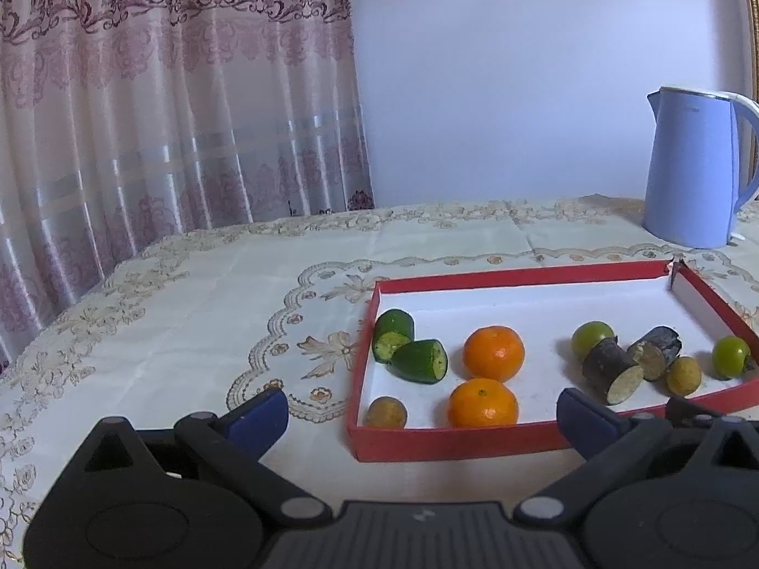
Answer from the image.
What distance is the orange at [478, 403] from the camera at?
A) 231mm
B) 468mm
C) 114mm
A
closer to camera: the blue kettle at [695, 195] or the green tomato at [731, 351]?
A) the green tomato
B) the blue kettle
A
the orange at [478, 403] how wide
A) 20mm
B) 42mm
B
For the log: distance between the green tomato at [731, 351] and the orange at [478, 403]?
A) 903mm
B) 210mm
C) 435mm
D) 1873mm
B
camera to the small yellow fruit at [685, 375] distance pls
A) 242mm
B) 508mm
A
